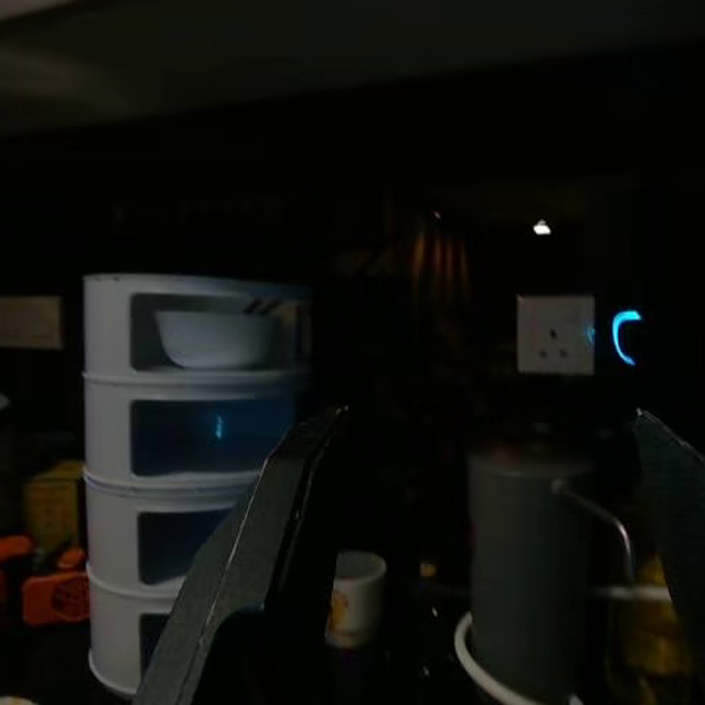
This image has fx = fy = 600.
width (the white bowl at [199, 338]):
6 cm.
